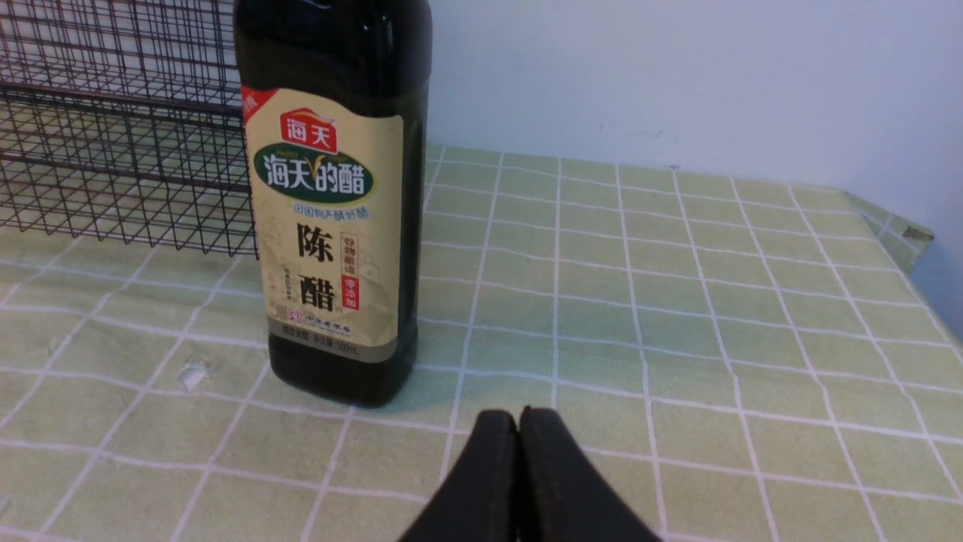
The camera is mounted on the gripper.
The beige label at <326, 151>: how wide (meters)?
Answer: Approx. 0.063 meters.
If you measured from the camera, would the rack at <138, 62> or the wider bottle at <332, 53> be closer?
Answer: The wider bottle.
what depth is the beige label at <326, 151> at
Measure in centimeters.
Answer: Approx. 25.7 centimeters.
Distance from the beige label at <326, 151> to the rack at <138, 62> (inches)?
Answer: Approx. 16.1 inches.
